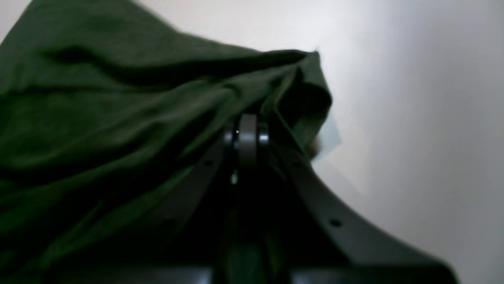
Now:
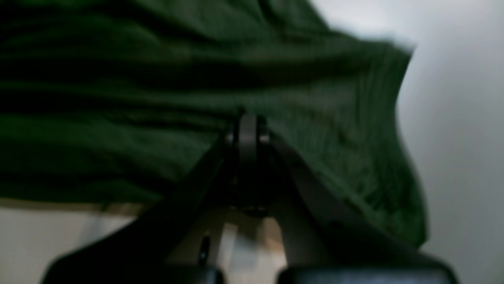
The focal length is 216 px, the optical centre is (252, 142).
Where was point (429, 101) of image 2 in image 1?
[422, 114]
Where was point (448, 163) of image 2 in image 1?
[491, 213]
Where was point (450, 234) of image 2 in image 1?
out of view
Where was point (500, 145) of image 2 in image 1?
out of view
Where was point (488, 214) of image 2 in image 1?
out of view
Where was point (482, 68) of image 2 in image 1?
[488, 22]
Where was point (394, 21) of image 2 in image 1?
[327, 11]
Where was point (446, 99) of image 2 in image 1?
[449, 99]
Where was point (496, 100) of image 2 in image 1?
out of view
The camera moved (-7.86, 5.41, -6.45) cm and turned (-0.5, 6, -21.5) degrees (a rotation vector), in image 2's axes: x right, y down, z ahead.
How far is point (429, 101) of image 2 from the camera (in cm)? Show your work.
Match in image 1: (422, 114)
Lens distortion: small
Corrected for the turn = (422, 114) rotated by (0.5, -6, 21.5) degrees = (387, 170)
Shift in y = 170 - 101 = 69 px
Pixels from centre = 170 - 142 = 28 px
Depth = (focal length * move down - pixels from centre * move ahead) / shift = (216 * 5.41 - 28 * (-6.45)) / 69 = (1168.56 - (-180.6)) / 69 = 1349.16 / 69 = 19.6 cm
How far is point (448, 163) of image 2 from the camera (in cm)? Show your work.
Match in image 1: (491, 213)
Lens distortion: too large to triangulate
Estimated depth ~ 17.9 cm
